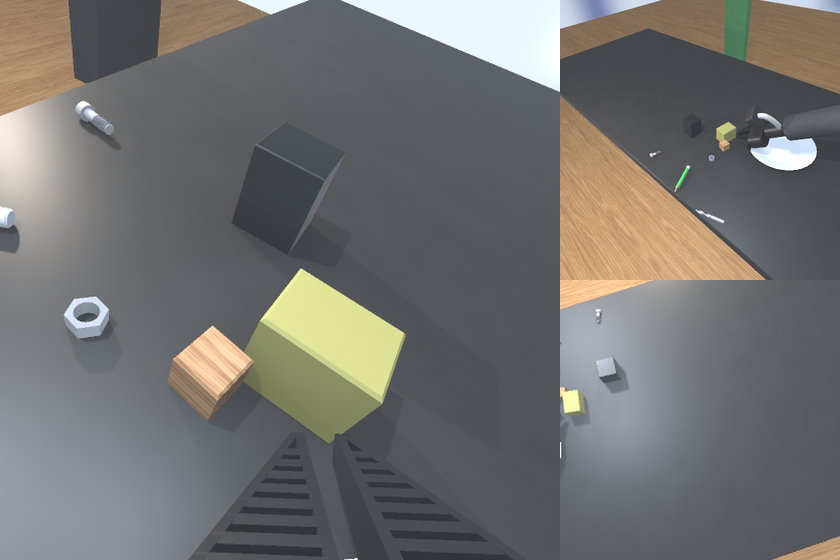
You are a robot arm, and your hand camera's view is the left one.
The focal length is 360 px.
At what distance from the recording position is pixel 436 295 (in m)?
0.26

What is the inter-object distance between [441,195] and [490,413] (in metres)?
0.22

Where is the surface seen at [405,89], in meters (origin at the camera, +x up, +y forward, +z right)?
(0.289, 0.576, 0.188)

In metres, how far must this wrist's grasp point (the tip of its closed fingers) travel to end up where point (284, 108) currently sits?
0.35

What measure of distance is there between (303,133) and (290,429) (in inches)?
6.61

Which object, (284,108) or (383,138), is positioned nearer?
(284,108)

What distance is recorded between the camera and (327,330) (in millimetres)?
142

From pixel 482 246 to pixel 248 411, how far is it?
10.22 inches

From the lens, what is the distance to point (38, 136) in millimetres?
233

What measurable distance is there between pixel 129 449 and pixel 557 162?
0.65 meters

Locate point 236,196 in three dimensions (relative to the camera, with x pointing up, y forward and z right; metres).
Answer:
(0.060, 0.260, -0.033)

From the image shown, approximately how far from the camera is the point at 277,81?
0.44m

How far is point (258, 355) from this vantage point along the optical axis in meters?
0.15

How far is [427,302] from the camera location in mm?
251

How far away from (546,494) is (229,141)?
302mm

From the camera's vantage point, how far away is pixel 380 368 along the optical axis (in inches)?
5.47

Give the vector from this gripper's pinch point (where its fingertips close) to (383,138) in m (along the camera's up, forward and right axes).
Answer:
(0.217, 0.286, 0.099)

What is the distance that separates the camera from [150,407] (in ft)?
0.48

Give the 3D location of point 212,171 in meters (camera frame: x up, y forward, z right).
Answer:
(0.083, 0.272, -0.052)

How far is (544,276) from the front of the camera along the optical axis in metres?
0.32

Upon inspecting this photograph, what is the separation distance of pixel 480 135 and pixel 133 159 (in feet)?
1.59
